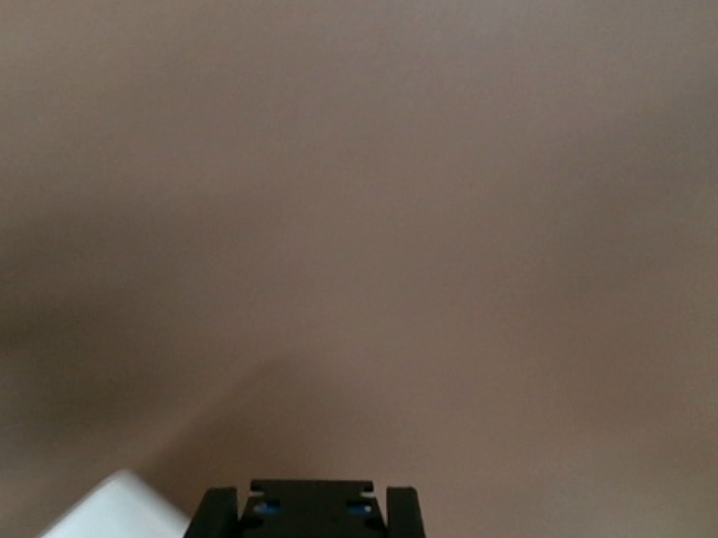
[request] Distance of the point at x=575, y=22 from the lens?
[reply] About 44.7 centimetres.
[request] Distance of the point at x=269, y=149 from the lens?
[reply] About 44.9 centimetres.
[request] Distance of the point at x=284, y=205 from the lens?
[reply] About 46.0 centimetres.
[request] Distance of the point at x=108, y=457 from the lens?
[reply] About 49.8 centimetres.
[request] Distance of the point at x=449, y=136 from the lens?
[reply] About 45.9 centimetres.
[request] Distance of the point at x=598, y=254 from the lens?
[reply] About 49.6 centimetres.
